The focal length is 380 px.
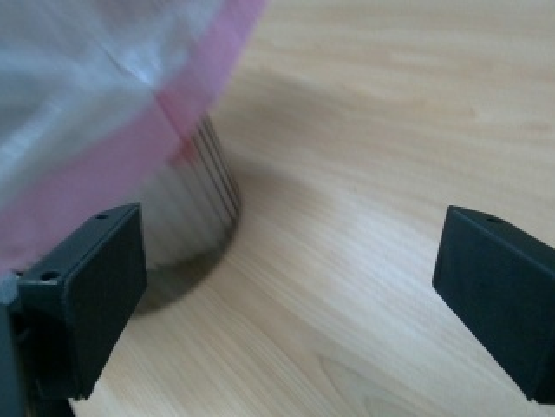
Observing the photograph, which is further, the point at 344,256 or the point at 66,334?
the point at 344,256

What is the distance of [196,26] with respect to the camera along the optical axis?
19.7cm

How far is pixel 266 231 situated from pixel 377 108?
158mm

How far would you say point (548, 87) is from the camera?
0.301 m

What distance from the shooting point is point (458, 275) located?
3.64 inches

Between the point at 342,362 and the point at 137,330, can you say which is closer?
the point at 342,362

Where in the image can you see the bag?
(16, 105)

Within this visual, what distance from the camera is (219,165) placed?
10.19 inches

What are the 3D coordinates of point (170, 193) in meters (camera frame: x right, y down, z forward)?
(-0.065, -0.009, 0.225)

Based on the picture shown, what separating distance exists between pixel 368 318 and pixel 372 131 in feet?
0.559

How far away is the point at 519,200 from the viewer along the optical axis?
0.242 m

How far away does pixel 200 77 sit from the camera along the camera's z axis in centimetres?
19.0

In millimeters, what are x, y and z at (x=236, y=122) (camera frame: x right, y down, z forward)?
(-44, -91, 398)

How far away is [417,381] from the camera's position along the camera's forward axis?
190mm

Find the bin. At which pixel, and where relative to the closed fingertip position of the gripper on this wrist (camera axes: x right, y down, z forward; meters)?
[198, 216], offset (-0.054, -0.001, 0.137)

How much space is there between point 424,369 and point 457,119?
0.201 m

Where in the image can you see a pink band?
(101, 164)

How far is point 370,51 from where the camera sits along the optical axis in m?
0.416

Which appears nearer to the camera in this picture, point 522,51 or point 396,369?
point 396,369
